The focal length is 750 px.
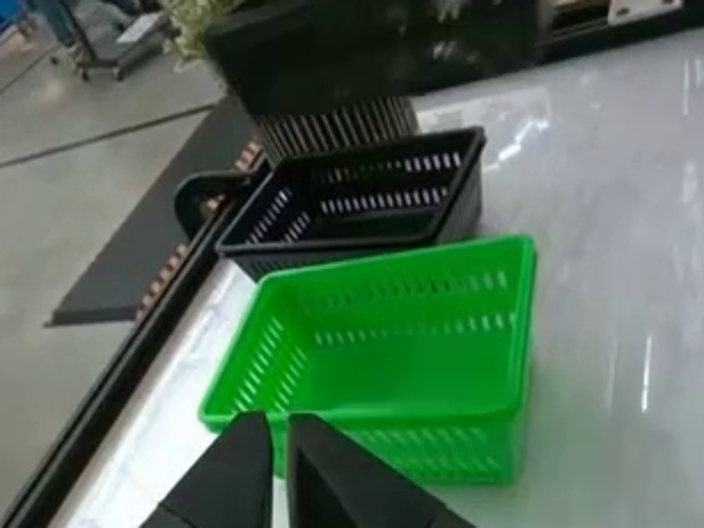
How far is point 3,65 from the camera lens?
5.514m

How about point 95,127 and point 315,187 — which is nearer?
point 315,187

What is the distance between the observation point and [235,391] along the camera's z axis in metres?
0.392

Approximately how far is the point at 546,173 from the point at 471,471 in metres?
0.257

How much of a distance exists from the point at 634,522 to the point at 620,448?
38mm

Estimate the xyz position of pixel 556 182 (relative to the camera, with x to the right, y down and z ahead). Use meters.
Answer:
(0.129, -0.052, 0.523)

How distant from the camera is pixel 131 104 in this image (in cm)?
395.5

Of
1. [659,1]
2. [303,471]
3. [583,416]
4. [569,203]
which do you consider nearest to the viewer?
[303,471]

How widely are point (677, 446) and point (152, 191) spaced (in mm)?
2804

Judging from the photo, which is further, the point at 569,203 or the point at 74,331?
the point at 74,331

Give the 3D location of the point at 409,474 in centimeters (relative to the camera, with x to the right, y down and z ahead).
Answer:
(2.6, 10.0, 35.7)

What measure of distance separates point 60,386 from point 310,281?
1.899 meters

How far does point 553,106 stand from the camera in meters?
0.600

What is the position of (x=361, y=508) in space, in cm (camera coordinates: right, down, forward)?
(0.1, 2.4, 7.4)

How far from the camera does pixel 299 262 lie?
469 mm

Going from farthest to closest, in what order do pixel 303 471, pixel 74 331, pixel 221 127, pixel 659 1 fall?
pixel 221 127 > pixel 74 331 > pixel 659 1 > pixel 303 471

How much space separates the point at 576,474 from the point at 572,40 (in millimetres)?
407

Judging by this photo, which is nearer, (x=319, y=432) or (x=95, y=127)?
(x=319, y=432)

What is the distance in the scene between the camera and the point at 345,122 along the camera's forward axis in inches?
23.04

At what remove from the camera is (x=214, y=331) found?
536 mm

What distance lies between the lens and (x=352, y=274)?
1.374ft

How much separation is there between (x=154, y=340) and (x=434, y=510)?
19.82 inches

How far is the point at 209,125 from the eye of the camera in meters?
3.270
